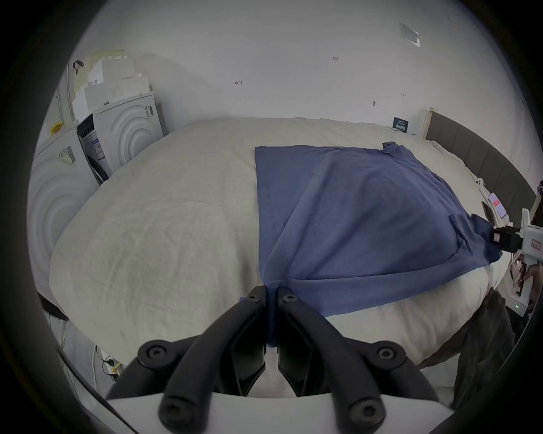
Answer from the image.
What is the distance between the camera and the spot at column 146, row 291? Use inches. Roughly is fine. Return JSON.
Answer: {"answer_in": 6}
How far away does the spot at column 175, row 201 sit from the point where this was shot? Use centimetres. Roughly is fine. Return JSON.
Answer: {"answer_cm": 29}
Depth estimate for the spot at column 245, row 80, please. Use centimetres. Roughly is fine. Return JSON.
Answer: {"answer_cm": 79}
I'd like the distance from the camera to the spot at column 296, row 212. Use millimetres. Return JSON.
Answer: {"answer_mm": 229}
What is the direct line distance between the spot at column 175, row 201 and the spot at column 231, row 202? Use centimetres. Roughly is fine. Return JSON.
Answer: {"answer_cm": 12}
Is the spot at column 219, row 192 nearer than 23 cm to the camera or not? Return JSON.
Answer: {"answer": false}
